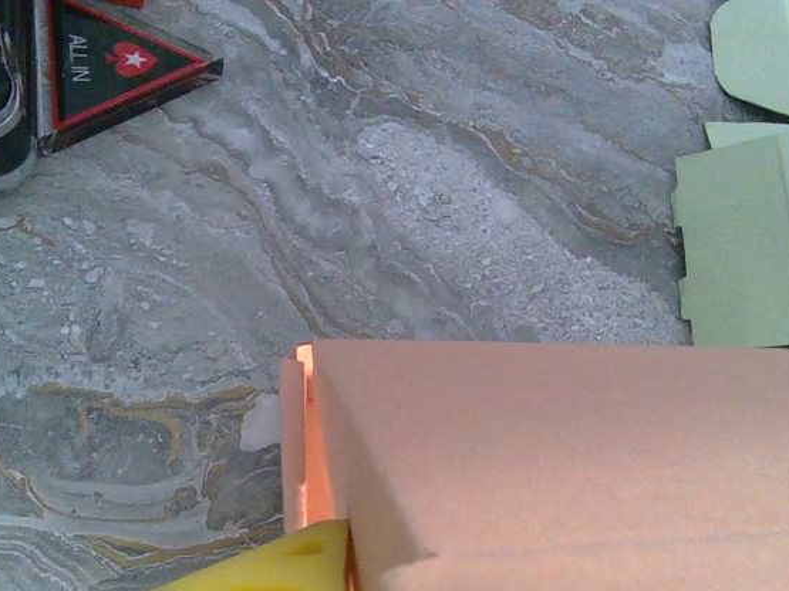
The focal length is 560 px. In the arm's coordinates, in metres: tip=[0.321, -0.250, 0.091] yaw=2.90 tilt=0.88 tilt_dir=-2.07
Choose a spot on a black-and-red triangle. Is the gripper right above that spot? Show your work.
Black-and-red triangle: at (114, 70)
Where the gripper would land: (358, 551)
Error right in the image: about -0.068 m
Error up in the image: about 0.154 m
Image right, in the arm's axes = (cos(yaw), sin(yaw)) = (cos(2.90), sin(2.90)) = (-0.971, 0.239)
Image up, in the arm's axes = (-sin(yaw), cos(yaw)) = (-0.239, -0.971)
Move = error right * image right + error up * image up = -0.068 * (-0.971, 0.239) + 0.154 * (-0.239, -0.971) = (0.029, -0.166) m
Target = tip + move = (0.321, -0.250) + (0.029, -0.166) = (0.350, -0.416) m
Distance to move = sqrt(0.029^2 + (-0.166)^2) = 0.169 m
Lined up (within 0.02 m)? 0.169 >= 0.02, so no
